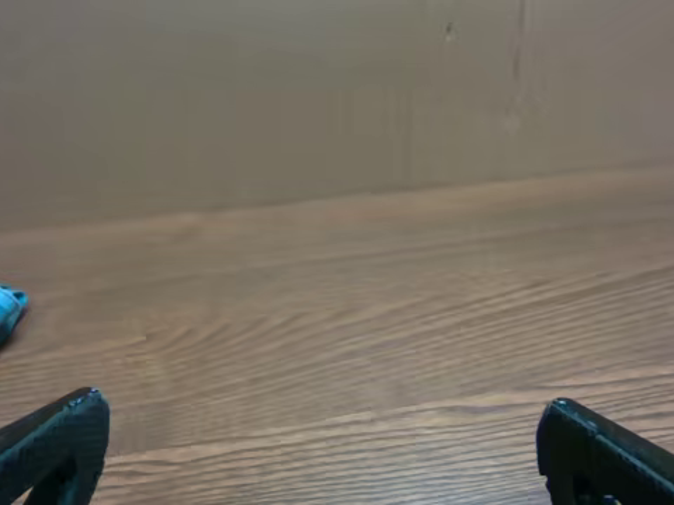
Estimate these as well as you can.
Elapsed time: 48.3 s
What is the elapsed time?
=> 48.3 s
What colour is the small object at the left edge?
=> The small object at the left edge is blue.
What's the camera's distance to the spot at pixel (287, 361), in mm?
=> About 355 millimetres.
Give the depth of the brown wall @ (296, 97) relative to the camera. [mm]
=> About 569 millimetres.
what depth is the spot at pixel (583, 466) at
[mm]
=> About 81 millimetres.
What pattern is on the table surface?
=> Wood grain lines
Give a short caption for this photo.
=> Gripper over a mostly empty tabletop
